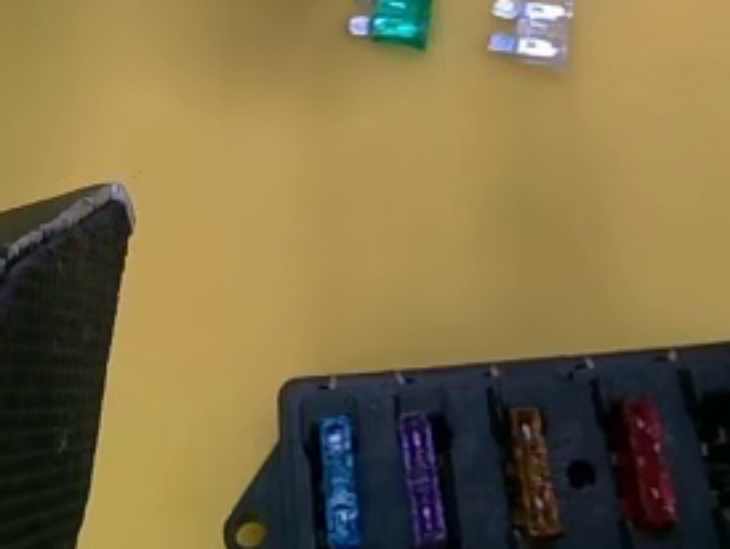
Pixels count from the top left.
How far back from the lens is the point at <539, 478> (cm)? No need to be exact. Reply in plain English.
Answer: Somewhere near 17 centimeters.
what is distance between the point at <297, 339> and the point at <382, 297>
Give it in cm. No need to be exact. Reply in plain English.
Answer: Roughly 2 centimeters.
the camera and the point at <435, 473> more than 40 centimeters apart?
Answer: no
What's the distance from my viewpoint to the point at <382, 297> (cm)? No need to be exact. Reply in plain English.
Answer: Roughly 21 centimeters.
